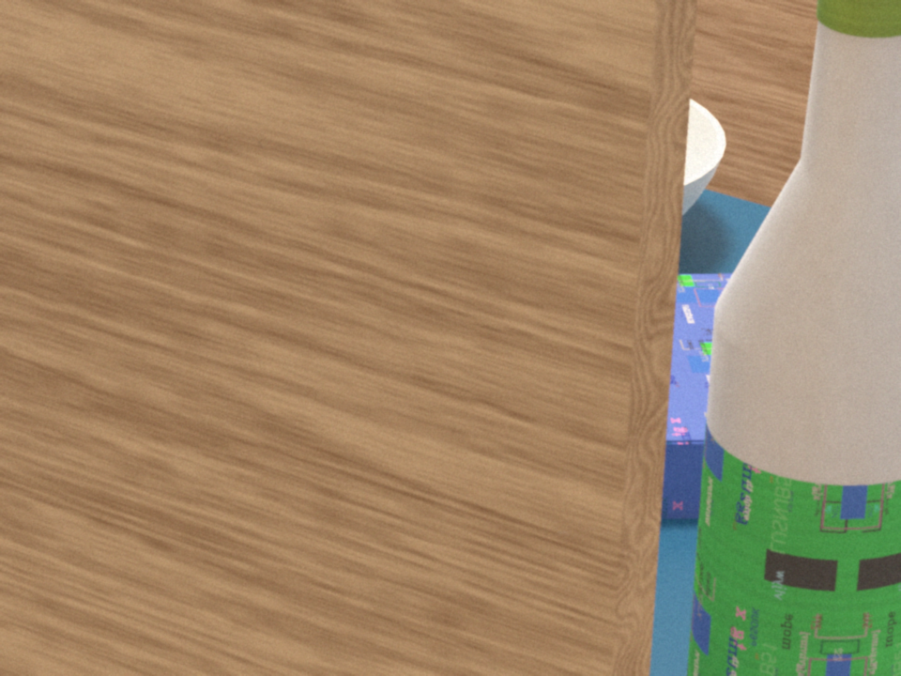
Prompt: Where along the depth axis is the point at (x=706, y=286), counting from the camera?
Response: 5.3 ft

Prompt: Report the depth value at the point at (x=865, y=216).
Response: 4.0 ft

Prompt: Depth to the point at (x=364, y=589), please.
Response: 3.3 ft

Prompt: Roughly how far is the point at (x=364, y=589) from the point at (x=80, y=535) in the actual scene?
Response: 0.3 ft

Prompt: Which of these two is further from the camera: the point at (x=690, y=204), the point at (x=80, y=535)?
Response: the point at (x=690, y=204)

Prompt: How far off is the point at (x=738, y=353) from the point at (x=813, y=673)?
Response: 0.3 ft

Prompt: How far away does the point at (x=813, y=673) sit from the point where this was shot?
Response: 4.2 ft

Prompt: dist the point at (x=865, y=216) to the point at (x=706, y=286)?
Response: 1.3 ft

